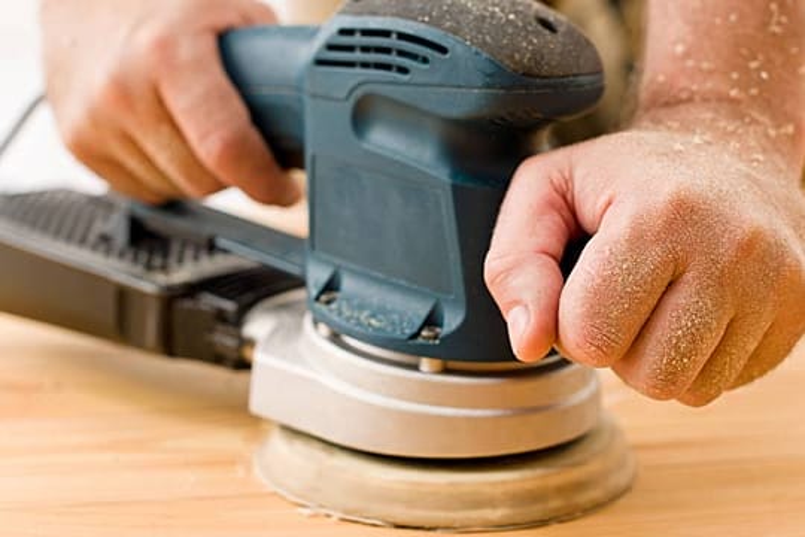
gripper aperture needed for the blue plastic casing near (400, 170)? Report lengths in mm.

104 millimeters

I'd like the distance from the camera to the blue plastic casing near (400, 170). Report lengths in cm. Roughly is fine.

69 centimeters

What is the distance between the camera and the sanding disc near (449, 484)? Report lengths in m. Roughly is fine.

0.68 meters

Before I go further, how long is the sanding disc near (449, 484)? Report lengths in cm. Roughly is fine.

13 centimeters

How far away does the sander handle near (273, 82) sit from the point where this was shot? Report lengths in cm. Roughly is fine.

76 centimeters

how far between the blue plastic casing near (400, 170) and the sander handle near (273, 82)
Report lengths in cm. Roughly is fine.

9 centimeters

